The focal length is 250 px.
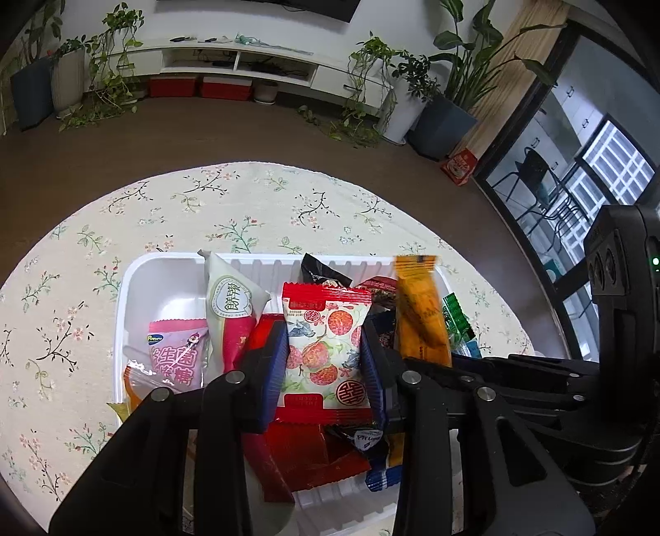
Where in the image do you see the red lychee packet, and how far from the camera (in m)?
(325, 330), 0.118 m

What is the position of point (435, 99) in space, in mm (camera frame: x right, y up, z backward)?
(933, 1341, -1607)

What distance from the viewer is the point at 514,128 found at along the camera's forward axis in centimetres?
171.0

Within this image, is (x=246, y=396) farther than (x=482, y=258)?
No

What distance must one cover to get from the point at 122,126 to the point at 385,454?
1885mm

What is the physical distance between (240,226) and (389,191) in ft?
4.478

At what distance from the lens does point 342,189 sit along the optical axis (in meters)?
0.308

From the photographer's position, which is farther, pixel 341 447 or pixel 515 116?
pixel 515 116

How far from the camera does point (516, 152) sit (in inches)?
74.19

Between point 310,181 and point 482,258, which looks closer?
point 310,181

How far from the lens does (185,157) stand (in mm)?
1064

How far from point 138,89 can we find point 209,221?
2028 millimetres

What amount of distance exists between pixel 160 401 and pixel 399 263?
136mm

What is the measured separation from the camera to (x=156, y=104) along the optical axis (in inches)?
50.74

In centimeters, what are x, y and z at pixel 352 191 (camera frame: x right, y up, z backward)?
(3.8, 9.1, -31.1)

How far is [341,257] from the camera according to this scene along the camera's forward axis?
0.199 metres

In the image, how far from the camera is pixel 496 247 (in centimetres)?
161.4

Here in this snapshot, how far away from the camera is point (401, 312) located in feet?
0.449

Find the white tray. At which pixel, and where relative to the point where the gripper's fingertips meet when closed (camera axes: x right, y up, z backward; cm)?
[123,288], offset (-13.4, 1.8, -0.4)
